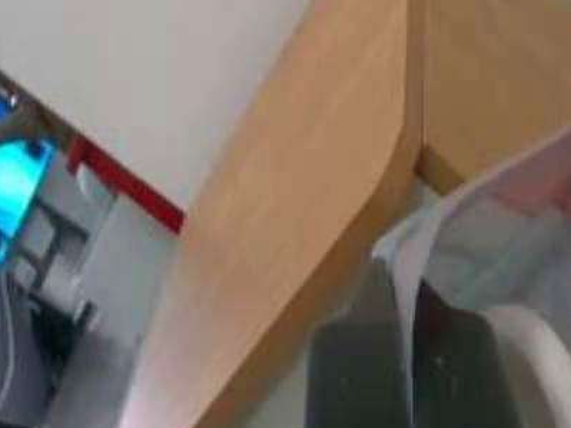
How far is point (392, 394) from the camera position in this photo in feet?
0.353

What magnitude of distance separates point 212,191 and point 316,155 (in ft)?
0.928

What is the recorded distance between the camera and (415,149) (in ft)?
1.032

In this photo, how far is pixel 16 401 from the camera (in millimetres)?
5611

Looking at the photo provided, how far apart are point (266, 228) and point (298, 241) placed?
7.5cm

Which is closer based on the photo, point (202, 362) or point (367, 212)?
point (367, 212)

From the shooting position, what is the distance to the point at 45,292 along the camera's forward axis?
6.136 metres

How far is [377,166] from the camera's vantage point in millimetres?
322

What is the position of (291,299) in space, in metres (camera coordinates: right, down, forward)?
(0.004, 0.032, 0.351)

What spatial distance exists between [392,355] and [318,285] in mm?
230

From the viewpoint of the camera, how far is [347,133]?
382 mm

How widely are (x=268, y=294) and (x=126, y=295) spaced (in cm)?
90.3

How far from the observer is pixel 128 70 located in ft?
2.488

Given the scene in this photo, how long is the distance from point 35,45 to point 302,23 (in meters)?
0.305

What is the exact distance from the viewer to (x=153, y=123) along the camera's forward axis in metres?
0.787

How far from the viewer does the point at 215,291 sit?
50.4 centimetres

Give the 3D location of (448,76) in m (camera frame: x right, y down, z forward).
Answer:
(0.087, -0.055, 0.370)

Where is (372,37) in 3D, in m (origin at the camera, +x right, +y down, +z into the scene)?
(0.053, -0.078, 0.416)

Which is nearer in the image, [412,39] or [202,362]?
[412,39]

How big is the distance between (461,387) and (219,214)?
0.513m
